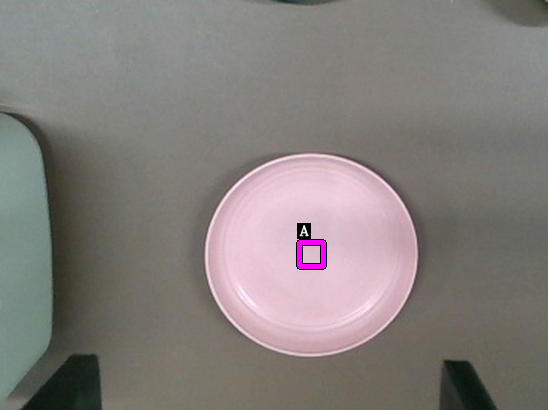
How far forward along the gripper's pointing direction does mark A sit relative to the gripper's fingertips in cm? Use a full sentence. In the gripper's forward direction, the gap from the tips to mark A measures 39.1 centimetres.
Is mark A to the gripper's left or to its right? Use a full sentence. Compared with the jaws, mark A is off to the right.
